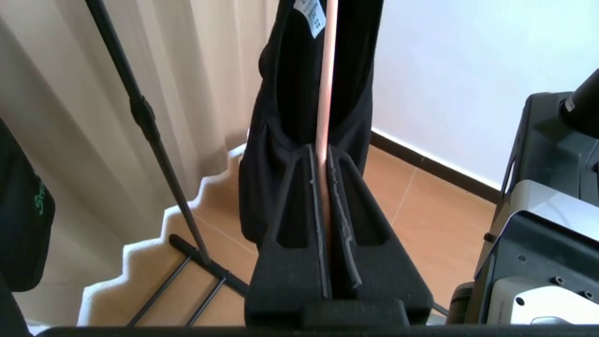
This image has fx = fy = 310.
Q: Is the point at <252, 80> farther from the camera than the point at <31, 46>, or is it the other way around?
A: point at <252, 80>
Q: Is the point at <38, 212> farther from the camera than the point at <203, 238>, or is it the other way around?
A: point at <203, 238>
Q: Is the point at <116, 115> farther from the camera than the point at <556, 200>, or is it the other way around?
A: point at <116, 115>
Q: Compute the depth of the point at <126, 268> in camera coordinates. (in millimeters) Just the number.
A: 1200
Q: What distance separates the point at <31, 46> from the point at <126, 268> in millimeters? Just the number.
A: 898
